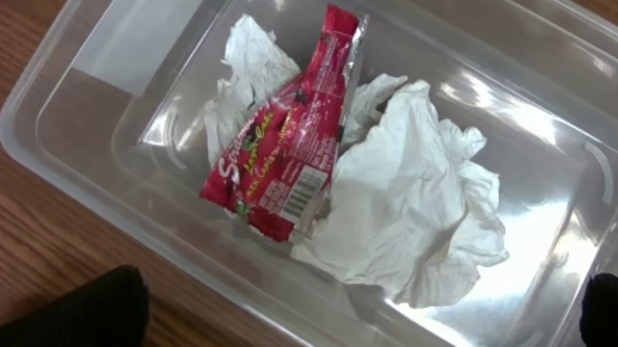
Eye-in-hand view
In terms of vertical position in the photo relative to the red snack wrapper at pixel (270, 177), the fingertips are further down.
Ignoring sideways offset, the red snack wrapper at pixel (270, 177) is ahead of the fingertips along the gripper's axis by 6.1 inches.
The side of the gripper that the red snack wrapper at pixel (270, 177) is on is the left.
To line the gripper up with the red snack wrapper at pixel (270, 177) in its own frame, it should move 2.2 inches left and 2.7 inches down.
